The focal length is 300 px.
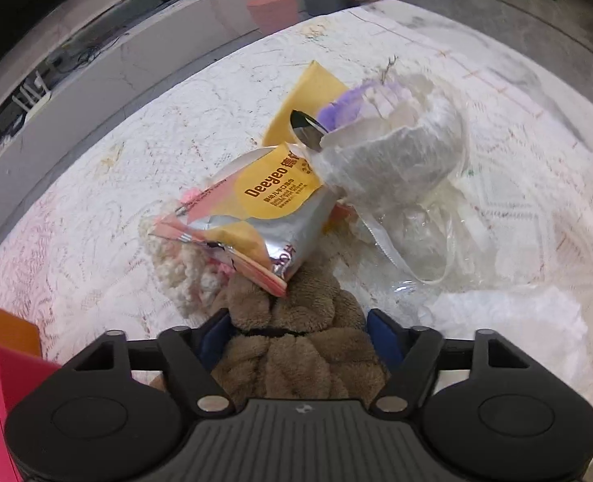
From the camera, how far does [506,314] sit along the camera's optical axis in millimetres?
140

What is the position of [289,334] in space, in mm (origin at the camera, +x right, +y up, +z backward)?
(-3, -40, -125)

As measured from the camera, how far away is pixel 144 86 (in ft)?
3.87

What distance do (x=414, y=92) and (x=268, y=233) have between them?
0.09 meters

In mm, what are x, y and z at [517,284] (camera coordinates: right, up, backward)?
(135, -27, -148)

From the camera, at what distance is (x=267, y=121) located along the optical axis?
0.26 metres

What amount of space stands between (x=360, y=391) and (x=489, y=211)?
147mm

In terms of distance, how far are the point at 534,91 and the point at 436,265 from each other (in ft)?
0.90

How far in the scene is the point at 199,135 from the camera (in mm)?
275

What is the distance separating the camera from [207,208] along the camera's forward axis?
0.15m

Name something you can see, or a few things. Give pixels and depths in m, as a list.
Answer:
- yellow envelope (306, 89): 0.184 m
- white table (526, 174): 0.181 m
- white fluffy cloth (506, 317): 0.139 m

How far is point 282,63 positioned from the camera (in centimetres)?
30.9

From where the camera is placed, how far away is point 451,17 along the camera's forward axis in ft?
3.38

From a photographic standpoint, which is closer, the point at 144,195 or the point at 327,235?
the point at 327,235

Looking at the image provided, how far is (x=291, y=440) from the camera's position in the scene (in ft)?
0.17

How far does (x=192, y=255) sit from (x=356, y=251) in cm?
9.7

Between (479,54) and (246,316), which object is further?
(479,54)

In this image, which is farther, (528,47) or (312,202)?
(528,47)
